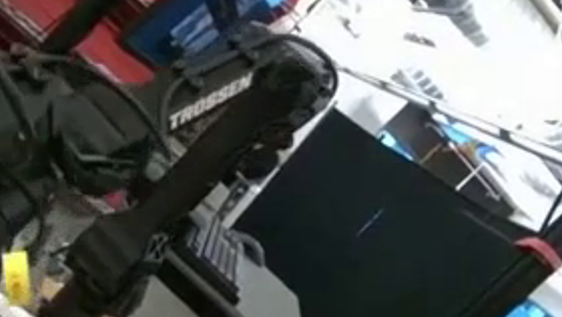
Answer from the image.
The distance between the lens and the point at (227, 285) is 45.2 inches.
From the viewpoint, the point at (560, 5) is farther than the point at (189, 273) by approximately 119.3 inches.
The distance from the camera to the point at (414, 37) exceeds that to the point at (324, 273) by 43.7 inches.
